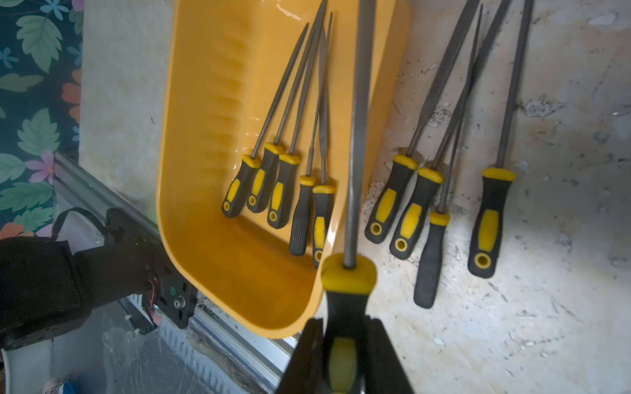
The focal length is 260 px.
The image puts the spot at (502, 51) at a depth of 14.4 centimeters.
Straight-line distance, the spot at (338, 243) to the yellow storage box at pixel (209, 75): 16.6 centimeters.
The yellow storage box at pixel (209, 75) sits 21.5 centimeters from the camera.
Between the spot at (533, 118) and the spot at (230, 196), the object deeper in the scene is the spot at (230, 196).
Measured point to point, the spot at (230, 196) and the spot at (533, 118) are 23.0 centimeters apart.
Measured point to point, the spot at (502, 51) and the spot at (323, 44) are 11.9 centimeters apart.
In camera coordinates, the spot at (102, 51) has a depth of 37.9 centimeters.
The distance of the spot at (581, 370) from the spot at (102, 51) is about 57.7 centimeters.
